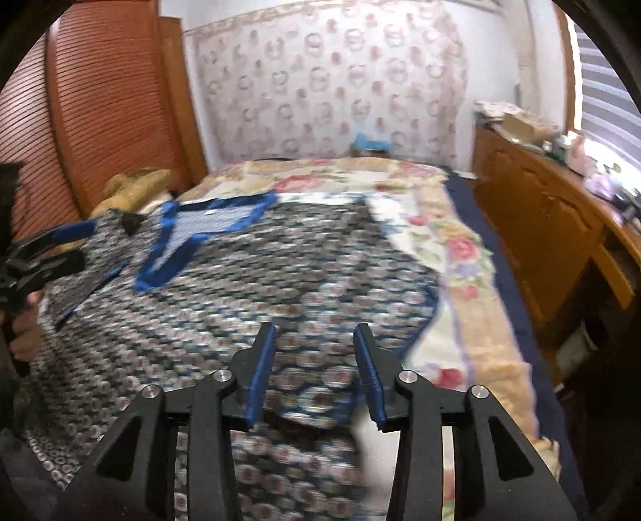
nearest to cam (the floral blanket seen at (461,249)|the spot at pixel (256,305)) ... the spot at pixel (256,305)
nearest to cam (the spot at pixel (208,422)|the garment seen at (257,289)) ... the spot at pixel (208,422)
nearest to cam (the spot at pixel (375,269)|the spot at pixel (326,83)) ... the spot at pixel (375,269)
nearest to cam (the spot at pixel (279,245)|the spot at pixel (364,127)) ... the spot at pixel (279,245)
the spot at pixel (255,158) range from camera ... 207 centimetres
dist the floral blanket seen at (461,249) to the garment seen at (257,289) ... 65 centimetres
